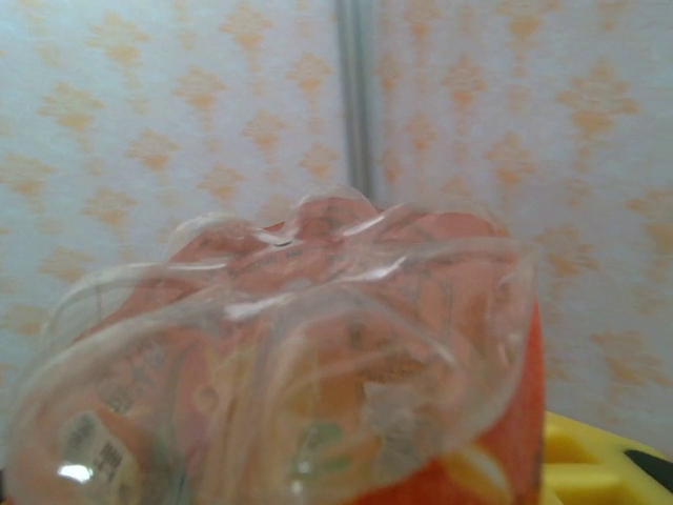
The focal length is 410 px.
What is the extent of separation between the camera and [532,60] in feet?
1.05

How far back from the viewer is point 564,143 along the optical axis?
31.5cm

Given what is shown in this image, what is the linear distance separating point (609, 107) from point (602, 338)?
0.594 feet

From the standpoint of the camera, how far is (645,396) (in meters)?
0.31

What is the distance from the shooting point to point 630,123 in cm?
26.6

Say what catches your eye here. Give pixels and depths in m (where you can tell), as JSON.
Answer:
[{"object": "crushed bottle", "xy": [315, 368]}, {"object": "metal post", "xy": [358, 95], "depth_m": 0.564}]

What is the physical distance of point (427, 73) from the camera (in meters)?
0.44

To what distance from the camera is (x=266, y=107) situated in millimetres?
546

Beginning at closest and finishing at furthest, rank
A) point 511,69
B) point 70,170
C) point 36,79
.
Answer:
point 511,69, point 36,79, point 70,170

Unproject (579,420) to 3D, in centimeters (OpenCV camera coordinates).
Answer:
(22.3, 16.0, 38.0)

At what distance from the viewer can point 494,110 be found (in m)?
0.37

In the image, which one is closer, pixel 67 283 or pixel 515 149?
pixel 515 149

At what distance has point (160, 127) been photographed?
50.5 centimetres

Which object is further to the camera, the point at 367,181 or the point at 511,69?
the point at 367,181

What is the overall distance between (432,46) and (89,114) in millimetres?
390

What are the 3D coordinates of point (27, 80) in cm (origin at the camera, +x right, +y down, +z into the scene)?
(-33.4, -18.0, 43.5)

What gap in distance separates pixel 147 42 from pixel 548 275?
0.49 m

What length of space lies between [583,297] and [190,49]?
19.31 inches
